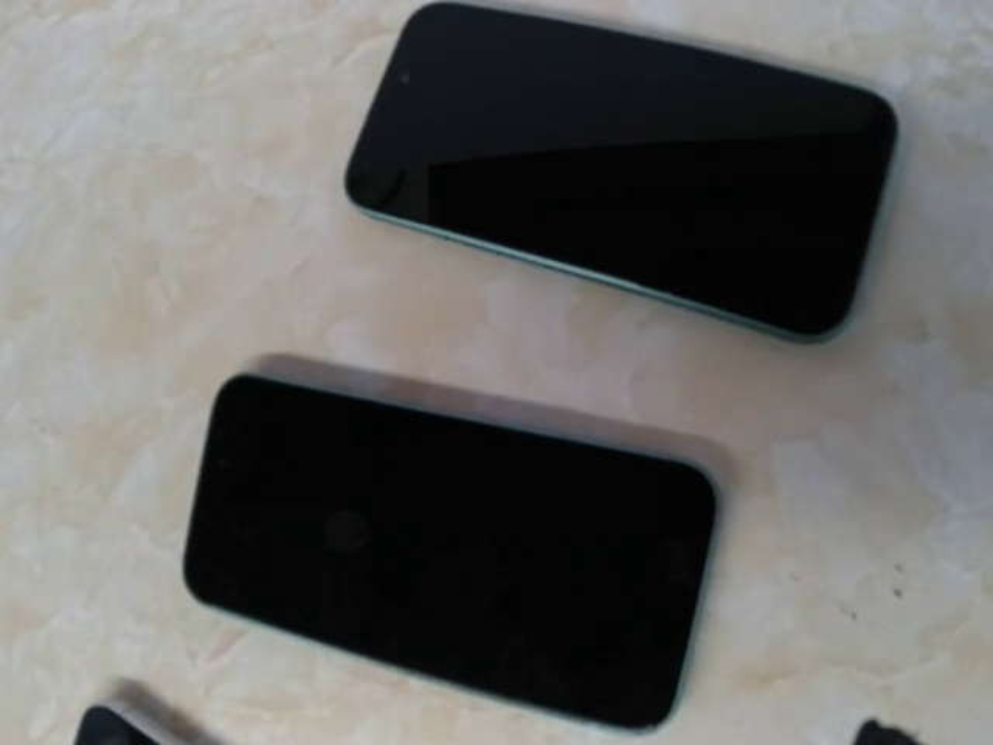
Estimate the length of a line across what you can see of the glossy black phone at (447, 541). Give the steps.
Actual size ≈ 6.9 cm
Opposite edges: (420, 672), (473, 420)
Size in the image = √((473 − 420)² + (672 − 420)²) = 258 px
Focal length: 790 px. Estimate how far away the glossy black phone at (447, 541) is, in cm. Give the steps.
Distance = focal length × actual size / size in the image = 790 × 6.9 / 258 = 21.1 cm
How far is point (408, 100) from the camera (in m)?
0.227
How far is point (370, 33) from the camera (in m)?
0.246
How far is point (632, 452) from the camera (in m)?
0.195
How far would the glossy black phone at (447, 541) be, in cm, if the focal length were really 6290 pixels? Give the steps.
Distance = focal length × actual size / size in the image = 6290 × 6.9 / 258 = 168.2 cm
